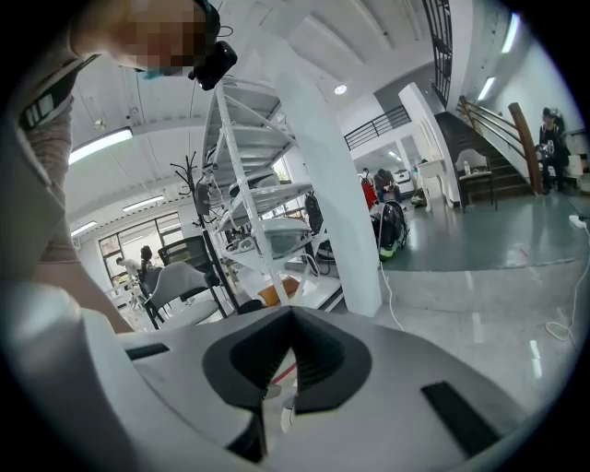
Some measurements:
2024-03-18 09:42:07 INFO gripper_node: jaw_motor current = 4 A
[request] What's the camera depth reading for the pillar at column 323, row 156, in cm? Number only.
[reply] 72.5
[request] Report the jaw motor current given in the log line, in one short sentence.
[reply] The jaw motor current is 4 A.
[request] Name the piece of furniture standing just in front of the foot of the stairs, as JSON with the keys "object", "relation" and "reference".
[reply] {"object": "chair", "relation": "in front of", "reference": "stairs"}
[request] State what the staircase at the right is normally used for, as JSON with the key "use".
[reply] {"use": "walking up and down between floors"}
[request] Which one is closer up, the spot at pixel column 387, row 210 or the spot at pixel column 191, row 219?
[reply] spot at pixel column 387, row 210
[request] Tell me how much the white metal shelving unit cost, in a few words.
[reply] Can't tell from the photo.
